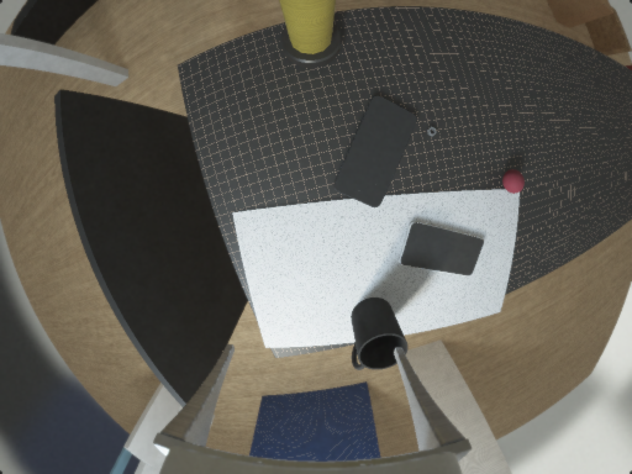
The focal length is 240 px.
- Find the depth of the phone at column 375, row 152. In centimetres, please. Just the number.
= 33.3
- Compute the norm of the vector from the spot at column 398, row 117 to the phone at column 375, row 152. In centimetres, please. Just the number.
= 6.5
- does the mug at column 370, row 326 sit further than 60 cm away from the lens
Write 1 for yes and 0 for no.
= 0
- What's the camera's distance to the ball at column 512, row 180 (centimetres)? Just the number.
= 30.9
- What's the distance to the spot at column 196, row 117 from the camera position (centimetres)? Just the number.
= 32.7
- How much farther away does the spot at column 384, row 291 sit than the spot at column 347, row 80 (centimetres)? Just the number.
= 9.9
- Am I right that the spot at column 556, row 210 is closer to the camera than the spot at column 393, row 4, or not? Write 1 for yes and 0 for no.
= 1
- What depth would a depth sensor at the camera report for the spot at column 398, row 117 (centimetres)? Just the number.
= 31.6
